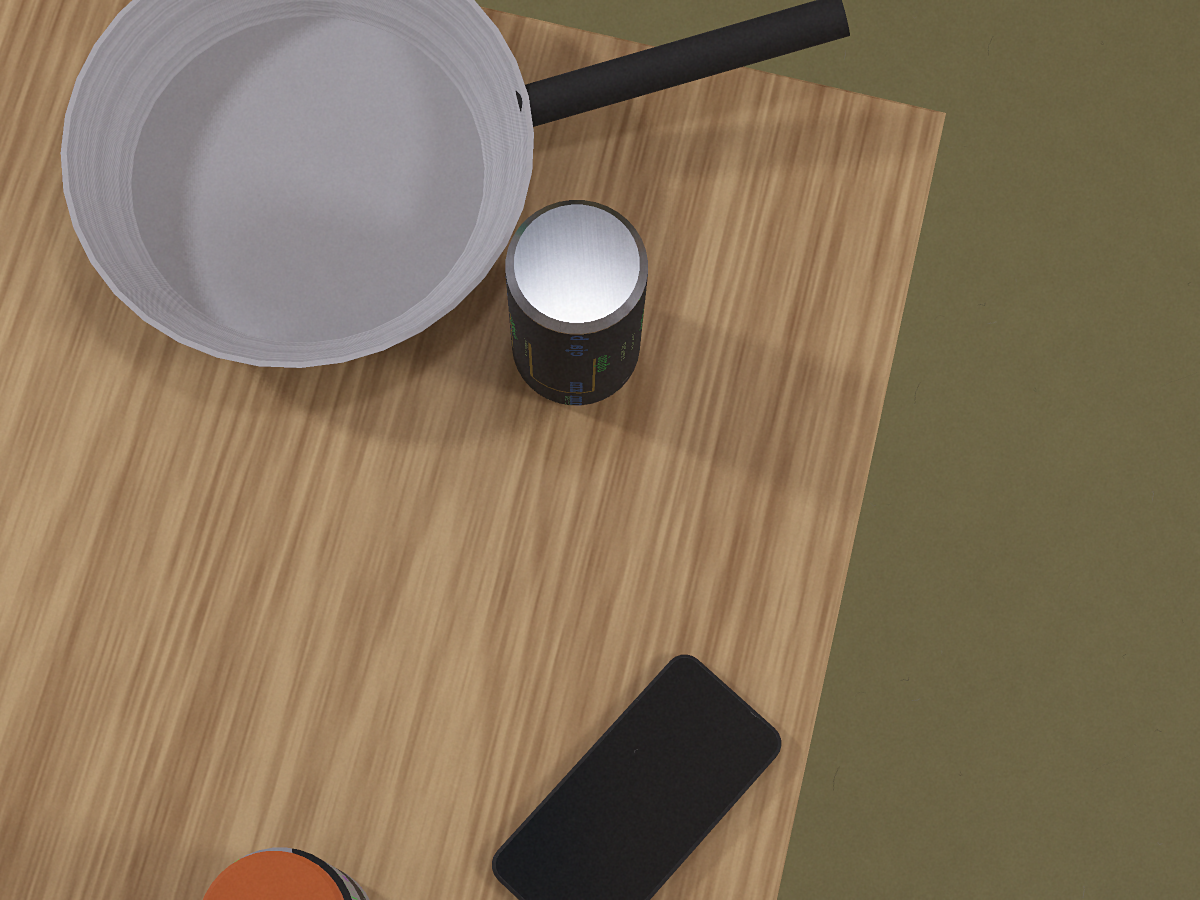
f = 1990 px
Compared to the can located at (576,301), how much farther from the lens is the pan located at (331,159) (centimeters)? Round it. Write numbers in words.
Fourteen centimetres.
Find the distance between the phone located at (641,793) and the pan located at (331,159). I need it in centimeters. Round it. Write numbers in words.
Thirty-seven centimetres.
Guess how far the phone located at (641,793) is from the lens. I need it in centimeters. Round it. Write numbers in words.
Ninety-six centimetres.
Which is at a greater distance from the camera, the surface at (943,2) or the surface at (213,251)?
The surface at (943,2).
50 centimetres — is the surface at (587,781) closer than that to the camera?
No.
Which is farther from the spot the photo was taken from, the surface at (989,420) or the surface at (341,177)?
The surface at (989,420).
